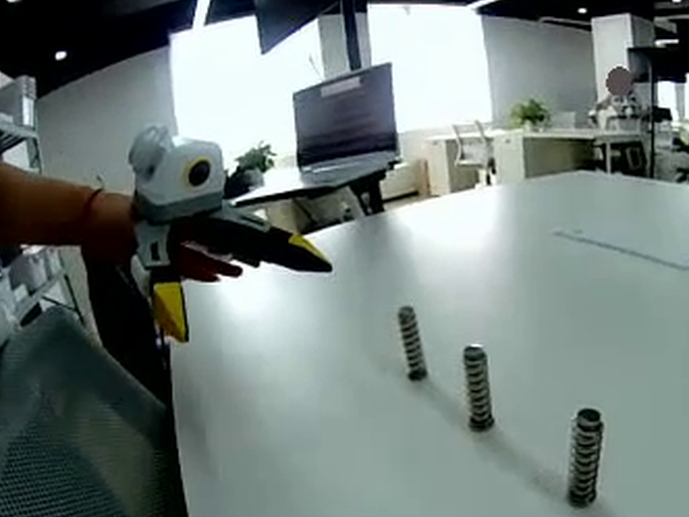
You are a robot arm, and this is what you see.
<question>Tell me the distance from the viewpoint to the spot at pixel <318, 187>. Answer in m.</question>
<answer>0.91 m</answer>
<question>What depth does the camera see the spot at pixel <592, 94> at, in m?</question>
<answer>5.41 m</answer>
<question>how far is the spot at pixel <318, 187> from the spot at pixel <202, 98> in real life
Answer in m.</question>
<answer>3.72 m</answer>
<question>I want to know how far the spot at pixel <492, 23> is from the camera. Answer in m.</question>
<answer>4.84 m</answer>
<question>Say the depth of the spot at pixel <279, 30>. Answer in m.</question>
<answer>1.13 m</answer>
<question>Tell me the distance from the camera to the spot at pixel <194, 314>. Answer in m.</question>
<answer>0.62 m</answer>
